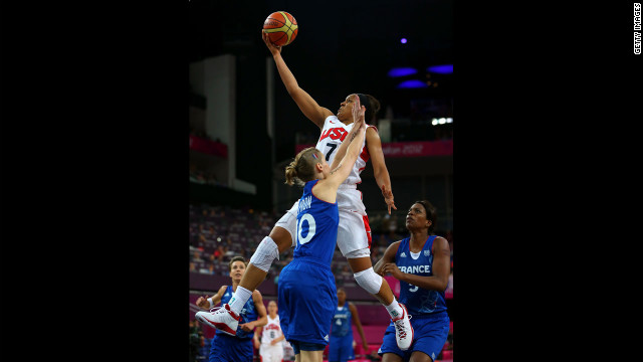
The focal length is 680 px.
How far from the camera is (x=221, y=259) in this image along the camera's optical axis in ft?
76.9

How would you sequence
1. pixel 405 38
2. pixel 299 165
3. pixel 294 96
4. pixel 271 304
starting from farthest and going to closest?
1. pixel 405 38
2. pixel 271 304
3. pixel 294 96
4. pixel 299 165

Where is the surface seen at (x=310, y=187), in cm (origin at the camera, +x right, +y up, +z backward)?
(-8, -5, -536)

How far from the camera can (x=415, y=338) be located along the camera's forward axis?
614 centimetres

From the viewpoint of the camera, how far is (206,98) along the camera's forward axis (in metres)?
33.2

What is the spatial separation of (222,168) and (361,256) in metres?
27.8

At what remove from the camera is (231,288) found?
802 centimetres

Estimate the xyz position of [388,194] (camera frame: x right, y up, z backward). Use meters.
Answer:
(0.63, -0.13, -6.34)

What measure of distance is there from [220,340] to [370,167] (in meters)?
20.5

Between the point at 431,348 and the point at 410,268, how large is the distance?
77cm

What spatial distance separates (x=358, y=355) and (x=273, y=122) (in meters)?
17.4

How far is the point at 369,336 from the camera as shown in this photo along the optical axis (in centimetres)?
2014

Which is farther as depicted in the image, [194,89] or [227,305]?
[194,89]

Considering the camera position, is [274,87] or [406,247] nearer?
[406,247]

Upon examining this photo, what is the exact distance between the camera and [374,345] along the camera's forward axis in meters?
19.6

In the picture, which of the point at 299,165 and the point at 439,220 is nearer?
the point at 299,165

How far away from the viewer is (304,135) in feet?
104

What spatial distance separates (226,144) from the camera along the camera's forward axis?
33.0m

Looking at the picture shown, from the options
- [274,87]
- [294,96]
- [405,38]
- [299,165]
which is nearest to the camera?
[299,165]

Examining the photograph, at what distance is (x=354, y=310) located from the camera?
14.2 metres

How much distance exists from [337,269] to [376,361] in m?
7.95

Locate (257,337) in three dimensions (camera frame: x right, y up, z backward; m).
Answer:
(-1.39, -3.40, -14.73)

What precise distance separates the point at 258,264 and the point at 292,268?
0.91 meters
